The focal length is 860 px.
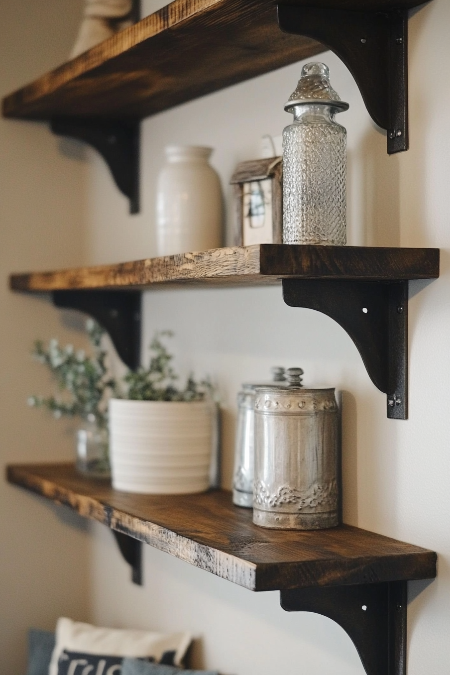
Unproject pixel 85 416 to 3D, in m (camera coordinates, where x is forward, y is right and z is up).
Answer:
(1.97, -0.32, -0.18)

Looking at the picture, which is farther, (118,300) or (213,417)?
(118,300)

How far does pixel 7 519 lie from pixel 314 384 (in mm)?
1008

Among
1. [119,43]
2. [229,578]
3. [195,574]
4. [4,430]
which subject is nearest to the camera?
[229,578]

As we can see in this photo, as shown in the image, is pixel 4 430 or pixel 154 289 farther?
pixel 4 430

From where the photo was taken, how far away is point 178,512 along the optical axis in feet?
4.46

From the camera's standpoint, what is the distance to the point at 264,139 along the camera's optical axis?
1.36 metres

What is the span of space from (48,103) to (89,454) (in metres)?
0.75

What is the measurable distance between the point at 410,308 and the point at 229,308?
19.8 inches

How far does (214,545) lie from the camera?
110 cm

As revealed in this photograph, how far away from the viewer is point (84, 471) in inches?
73.3

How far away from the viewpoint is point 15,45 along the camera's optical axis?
203 cm

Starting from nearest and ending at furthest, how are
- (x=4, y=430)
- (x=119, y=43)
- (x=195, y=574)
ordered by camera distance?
(x=119, y=43), (x=195, y=574), (x=4, y=430)

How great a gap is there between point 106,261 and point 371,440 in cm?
101

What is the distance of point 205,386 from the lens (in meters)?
1.62

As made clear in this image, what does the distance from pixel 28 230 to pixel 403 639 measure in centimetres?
133

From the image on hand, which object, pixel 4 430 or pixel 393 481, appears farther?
pixel 4 430

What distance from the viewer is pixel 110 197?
201 centimetres

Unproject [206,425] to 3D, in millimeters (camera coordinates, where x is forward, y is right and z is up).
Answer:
(1558, -33, -159)

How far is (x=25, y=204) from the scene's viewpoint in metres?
2.05

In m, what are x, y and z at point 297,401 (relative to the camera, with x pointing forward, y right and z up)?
(1.17, 0.10, -0.09)

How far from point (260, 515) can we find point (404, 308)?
35 centimetres

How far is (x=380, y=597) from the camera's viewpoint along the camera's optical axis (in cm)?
114
